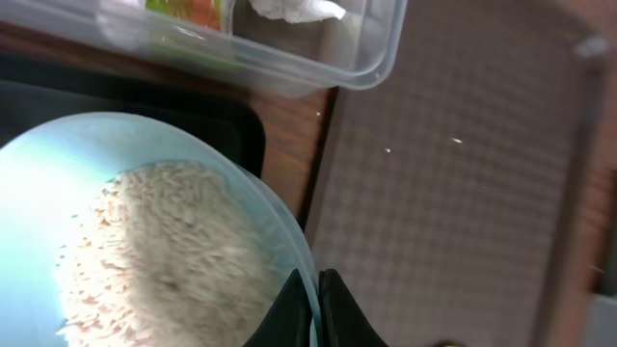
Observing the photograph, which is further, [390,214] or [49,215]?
[390,214]

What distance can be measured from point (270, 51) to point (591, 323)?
1.543 feet

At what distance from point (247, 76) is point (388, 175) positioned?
5.61 inches

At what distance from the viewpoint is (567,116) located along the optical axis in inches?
13.28

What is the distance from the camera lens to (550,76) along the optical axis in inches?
12.87

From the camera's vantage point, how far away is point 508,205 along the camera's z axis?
0.32 metres

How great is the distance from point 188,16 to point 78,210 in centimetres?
12.3

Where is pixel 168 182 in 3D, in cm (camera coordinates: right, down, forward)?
(-5.8, 0.3, 12.7)

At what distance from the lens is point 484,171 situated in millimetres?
304

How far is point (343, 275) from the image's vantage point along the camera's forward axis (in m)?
0.26

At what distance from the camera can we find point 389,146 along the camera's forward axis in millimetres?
269

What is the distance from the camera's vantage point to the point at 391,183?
271mm

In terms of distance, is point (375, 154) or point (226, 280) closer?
point (226, 280)

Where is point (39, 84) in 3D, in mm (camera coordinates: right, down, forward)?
(-166, -55, 189)

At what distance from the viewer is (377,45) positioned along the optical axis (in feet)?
0.52

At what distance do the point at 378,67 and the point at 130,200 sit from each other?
0.416 feet

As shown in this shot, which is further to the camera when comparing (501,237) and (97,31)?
(501,237)
